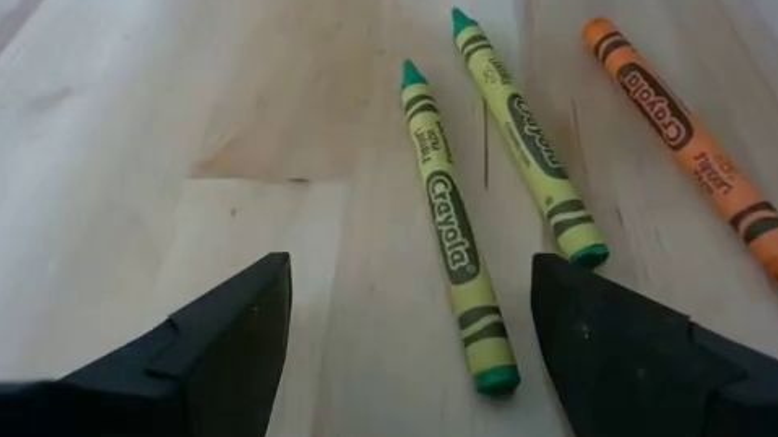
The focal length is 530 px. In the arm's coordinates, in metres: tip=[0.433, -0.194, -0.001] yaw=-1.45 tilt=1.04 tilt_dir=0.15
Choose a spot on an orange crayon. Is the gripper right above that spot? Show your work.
Orange crayon: at (694, 155)
Spot straight below the gripper: (413, 285)
Gap right in the image ≈ 0.067 m
Gap up in the image ≈ 0.027 m
Image right, in the arm's axes = (cos(yaw), sin(yaw)) = (cos(-1.45), sin(-1.45)) = (0.121, -0.993)
Image up, in the arm's axes = (-sin(yaw), cos(yaw)) = (0.993, 0.121)
Move = gap right × image right + gap up × image up = 0.067 × (0.121, -0.993) + 0.027 × (0.993, 0.121) = (0.035, -0.063) m
Target = tip + move = (0.433, -0.194) + (0.035, -0.063) = (0.468, -0.257) m
Distance to move = √(0.035² + (-0.063)²) = 0.072 m
Lined up (within 0.02 m)? 0.072 ≥ 0.02, so no
